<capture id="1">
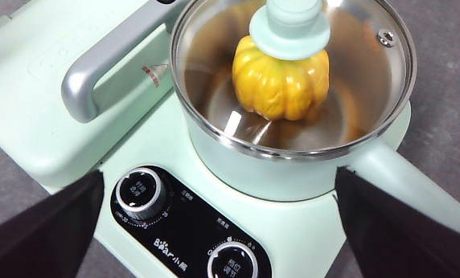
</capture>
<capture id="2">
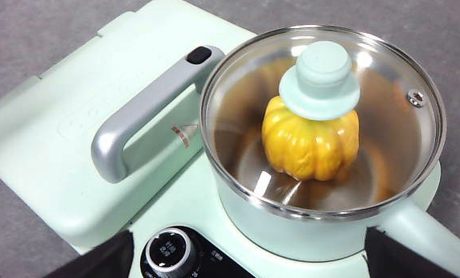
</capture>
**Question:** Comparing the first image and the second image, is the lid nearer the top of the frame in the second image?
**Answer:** No

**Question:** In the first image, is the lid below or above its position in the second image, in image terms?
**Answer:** Above

